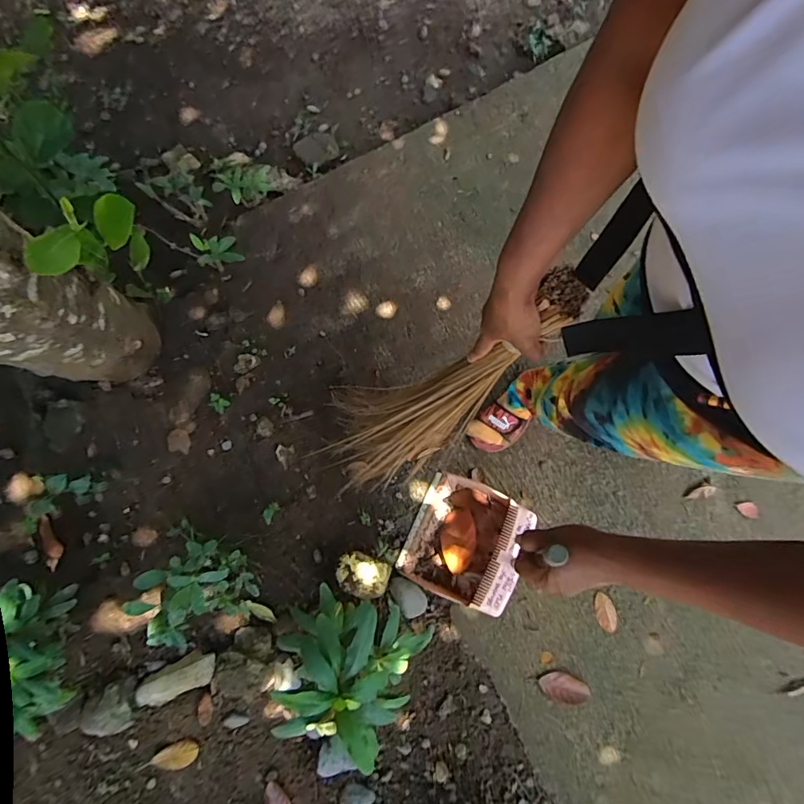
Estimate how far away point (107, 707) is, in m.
0.960
